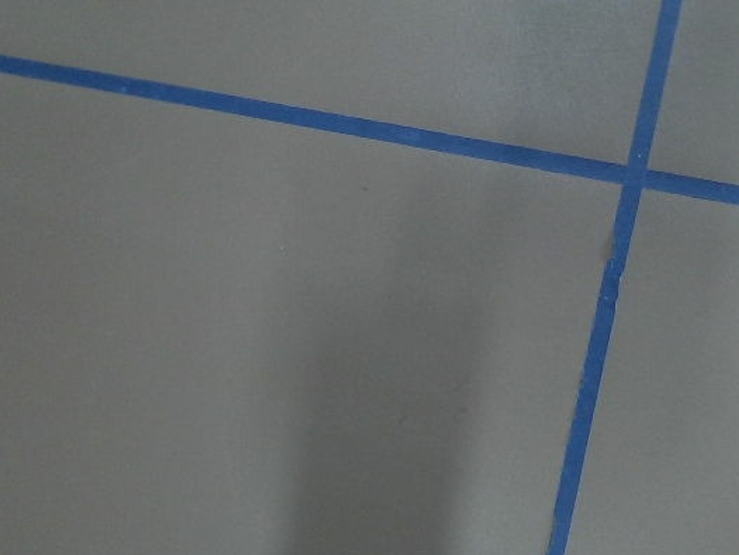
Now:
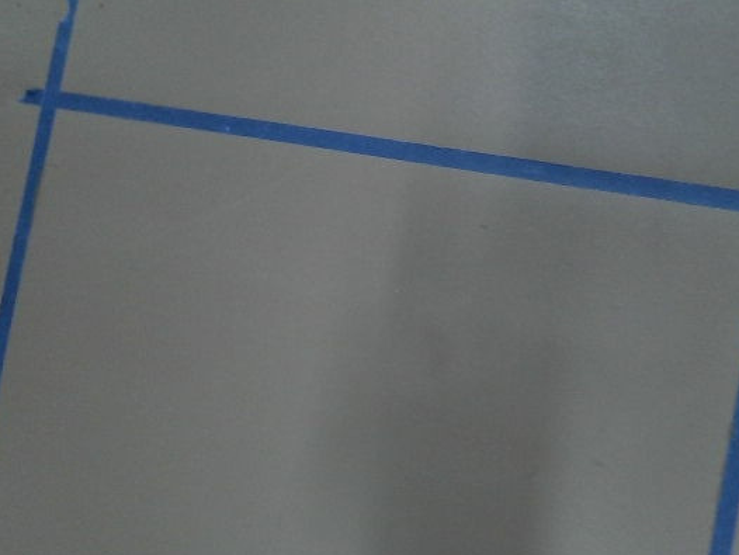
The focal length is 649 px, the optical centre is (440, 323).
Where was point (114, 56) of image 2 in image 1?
out of view
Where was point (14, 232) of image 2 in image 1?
out of view
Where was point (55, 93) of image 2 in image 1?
out of view
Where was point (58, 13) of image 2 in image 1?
out of view
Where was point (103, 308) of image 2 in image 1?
out of view
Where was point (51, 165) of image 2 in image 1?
out of view
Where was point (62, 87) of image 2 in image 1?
out of view
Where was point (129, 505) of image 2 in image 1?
out of view
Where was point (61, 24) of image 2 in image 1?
out of view
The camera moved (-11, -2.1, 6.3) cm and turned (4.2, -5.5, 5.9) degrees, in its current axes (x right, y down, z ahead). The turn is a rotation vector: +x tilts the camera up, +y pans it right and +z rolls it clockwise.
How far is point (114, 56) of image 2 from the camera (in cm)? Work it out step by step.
In image 1: out of view, so can't triangulate
Depth by eye ≈ 36.7 cm
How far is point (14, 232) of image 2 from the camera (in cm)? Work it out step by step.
In image 1: out of view, so can't triangulate
Depth by eye ≈ 37.1 cm
